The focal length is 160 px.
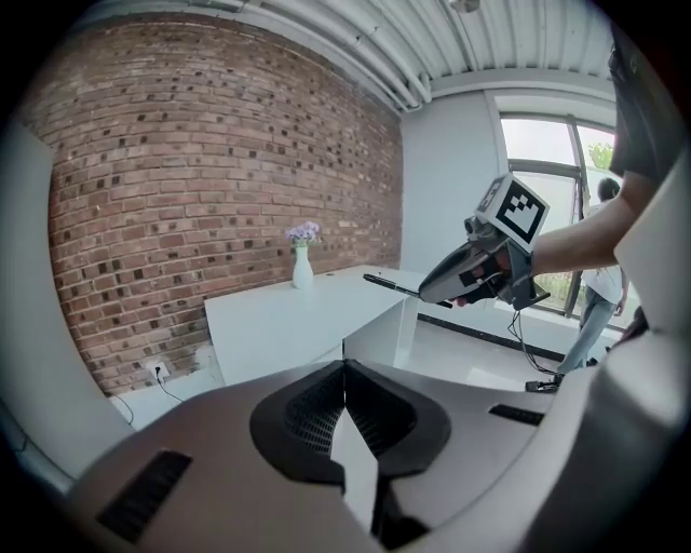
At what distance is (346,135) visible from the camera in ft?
3.484

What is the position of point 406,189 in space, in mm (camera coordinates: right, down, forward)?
(758, -1097, 1807)

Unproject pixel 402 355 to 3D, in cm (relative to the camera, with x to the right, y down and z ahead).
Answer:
(48.6, 66.0, 127.7)

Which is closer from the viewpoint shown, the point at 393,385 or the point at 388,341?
the point at 393,385

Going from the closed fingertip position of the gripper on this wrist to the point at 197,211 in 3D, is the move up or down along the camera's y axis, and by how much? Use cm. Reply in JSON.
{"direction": "up", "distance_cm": 36.2}

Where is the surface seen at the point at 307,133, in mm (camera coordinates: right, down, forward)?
(-246, -946, 847)

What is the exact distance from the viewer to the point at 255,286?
2.779ft

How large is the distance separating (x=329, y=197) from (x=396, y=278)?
2.409 ft

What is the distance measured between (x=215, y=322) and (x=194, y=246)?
0.410 metres

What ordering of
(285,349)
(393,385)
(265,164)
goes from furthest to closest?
1. (265,164)
2. (285,349)
3. (393,385)

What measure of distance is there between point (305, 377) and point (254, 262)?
2.910 ft

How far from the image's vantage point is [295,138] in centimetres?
80.9

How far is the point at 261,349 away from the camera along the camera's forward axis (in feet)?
1.215

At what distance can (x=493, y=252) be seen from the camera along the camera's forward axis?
0.153 m

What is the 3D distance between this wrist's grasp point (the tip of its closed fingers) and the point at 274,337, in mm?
393

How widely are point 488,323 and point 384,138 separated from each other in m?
2.271

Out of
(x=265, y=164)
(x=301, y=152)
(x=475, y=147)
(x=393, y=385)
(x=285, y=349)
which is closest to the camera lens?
(x=393, y=385)

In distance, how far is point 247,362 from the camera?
0.321 metres

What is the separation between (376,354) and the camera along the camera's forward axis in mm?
1142

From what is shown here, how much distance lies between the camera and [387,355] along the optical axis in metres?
1.072

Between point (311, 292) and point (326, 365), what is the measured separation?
0.698m

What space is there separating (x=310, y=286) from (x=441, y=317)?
169.5 centimetres

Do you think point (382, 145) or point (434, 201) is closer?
point (382, 145)

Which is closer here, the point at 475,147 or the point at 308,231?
the point at 308,231

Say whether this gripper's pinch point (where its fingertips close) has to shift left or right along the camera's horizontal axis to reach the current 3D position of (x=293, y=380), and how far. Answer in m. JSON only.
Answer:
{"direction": "left", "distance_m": 0.036}

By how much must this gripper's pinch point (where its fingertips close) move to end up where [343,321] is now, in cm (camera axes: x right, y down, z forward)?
(-1.2, 8.8, 41.9)

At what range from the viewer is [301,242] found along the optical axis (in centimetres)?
76.1
